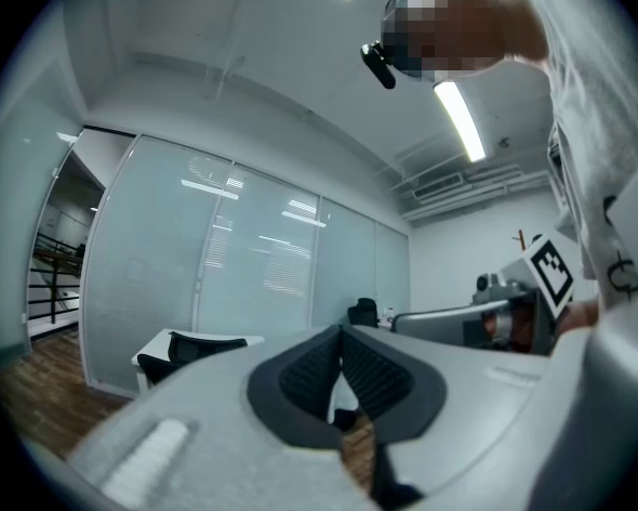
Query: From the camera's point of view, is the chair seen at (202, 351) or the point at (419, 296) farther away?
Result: The point at (419, 296).
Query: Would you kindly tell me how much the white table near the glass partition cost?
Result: I'm sorry, but I can't tell the table's price from a photo.
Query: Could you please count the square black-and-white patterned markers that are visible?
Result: There is one black-and-white patterned marker visible.
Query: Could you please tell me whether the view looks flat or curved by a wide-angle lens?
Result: Curved, like a fisheye view
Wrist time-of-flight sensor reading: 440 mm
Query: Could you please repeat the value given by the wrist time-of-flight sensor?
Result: 440 mm
